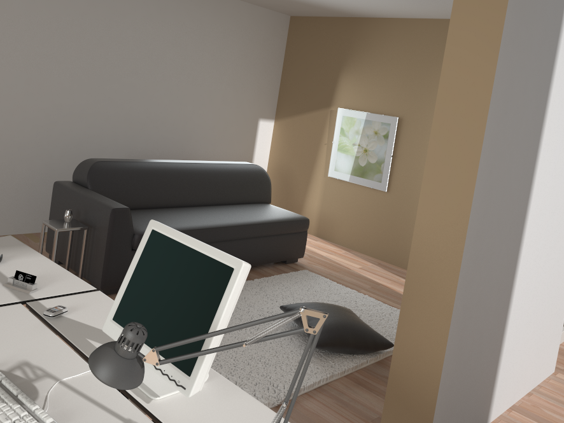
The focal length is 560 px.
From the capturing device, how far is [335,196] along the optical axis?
6573mm

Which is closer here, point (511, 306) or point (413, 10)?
point (511, 306)

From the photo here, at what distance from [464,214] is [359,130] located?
3.87 meters

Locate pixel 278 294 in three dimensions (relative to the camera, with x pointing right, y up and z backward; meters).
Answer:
(-0.03, -0.65, -4.60)

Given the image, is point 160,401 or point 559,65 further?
point 559,65

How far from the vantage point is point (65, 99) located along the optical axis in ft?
16.7

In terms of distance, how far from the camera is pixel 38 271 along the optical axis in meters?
2.47

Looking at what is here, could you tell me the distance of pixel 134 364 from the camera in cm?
137

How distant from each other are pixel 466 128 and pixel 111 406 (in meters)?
1.78

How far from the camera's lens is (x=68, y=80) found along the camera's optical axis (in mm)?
5064

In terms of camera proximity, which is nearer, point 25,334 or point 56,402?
point 56,402

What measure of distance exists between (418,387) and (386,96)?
155 inches

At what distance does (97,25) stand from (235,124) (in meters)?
2.10

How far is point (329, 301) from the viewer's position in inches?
182

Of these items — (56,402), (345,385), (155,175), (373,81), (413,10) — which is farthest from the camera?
(373,81)

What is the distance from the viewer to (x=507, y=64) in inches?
95.3

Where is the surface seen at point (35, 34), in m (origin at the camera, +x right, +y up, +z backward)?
(-2.16, 1.55, -4.73)

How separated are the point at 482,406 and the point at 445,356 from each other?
705 mm

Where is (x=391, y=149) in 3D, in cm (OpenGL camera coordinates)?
(117, 67, -600)

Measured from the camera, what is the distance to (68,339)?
1929 mm

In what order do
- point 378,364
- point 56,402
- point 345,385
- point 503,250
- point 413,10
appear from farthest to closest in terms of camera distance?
point 413,10, point 378,364, point 345,385, point 503,250, point 56,402

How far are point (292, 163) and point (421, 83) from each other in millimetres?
1976

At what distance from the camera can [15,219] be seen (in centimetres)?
509
